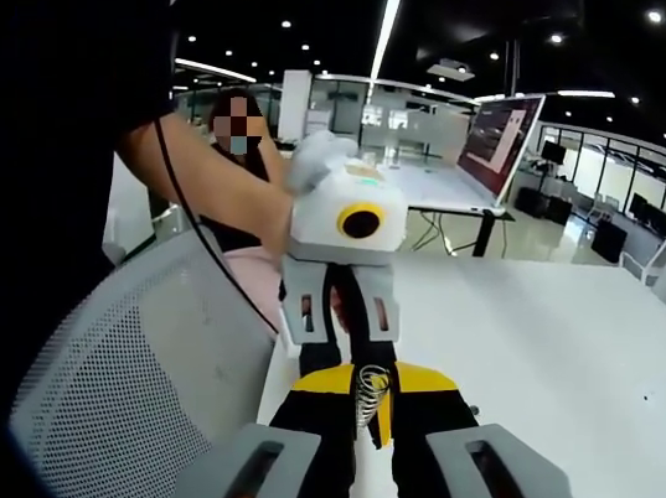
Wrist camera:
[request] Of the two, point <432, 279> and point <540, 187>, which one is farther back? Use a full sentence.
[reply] Given point <432, 279> and point <540, 187>, the farther one from the lens is point <540, 187>.
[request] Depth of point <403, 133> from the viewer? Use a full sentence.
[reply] Looking through the camera, point <403, 133> is about 4.63 m away.
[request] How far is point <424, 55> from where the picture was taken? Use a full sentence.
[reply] Seen from the camera, point <424, 55> lies at a depth of 3.76 m.
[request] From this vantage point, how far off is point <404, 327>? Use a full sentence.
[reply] Seen from the camera, point <404, 327> lies at a depth of 0.36 m.
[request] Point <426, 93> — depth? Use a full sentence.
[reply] Point <426, 93> has a depth from the camera of 4.41 m.
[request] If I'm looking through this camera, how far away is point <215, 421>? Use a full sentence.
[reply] The camera sees point <215, 421> at a depth of 0.19 m.
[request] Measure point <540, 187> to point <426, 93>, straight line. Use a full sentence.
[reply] The direct distance between point <540, 187> and point <426, 93> works out to 2.92 m.
